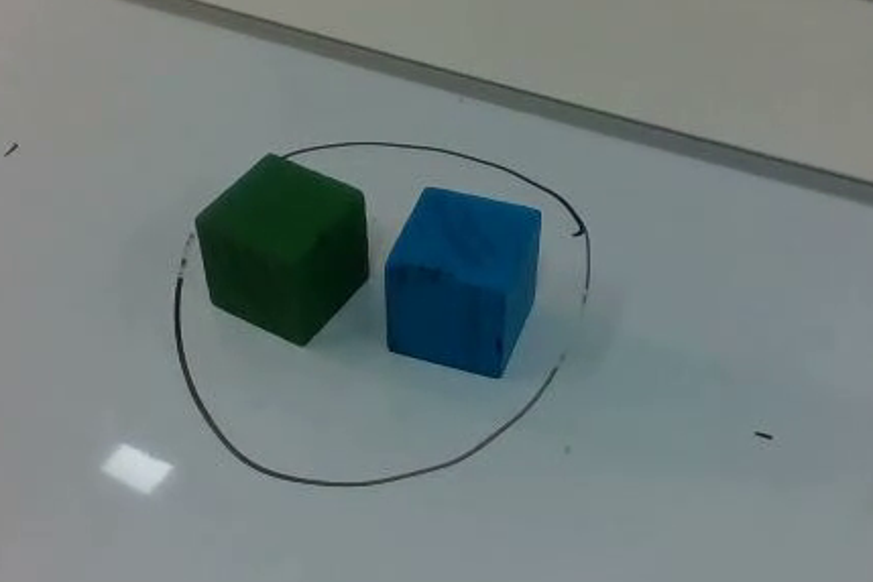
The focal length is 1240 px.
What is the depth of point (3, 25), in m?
0.674
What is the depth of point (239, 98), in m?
0.630
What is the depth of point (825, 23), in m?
0.686
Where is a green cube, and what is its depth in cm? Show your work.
Position in the image: (283, 249)
Endpoints: (207, 208), (361, 285)
Size in pixels = √((361 − 207)² + (285 − 208)²) = 172 px
Actual size ≈ 7.3 cm
Distance = focal length × actual size ÷ size in pixels = 1240 × 7.3 ÷ 172 = 52.6 cm
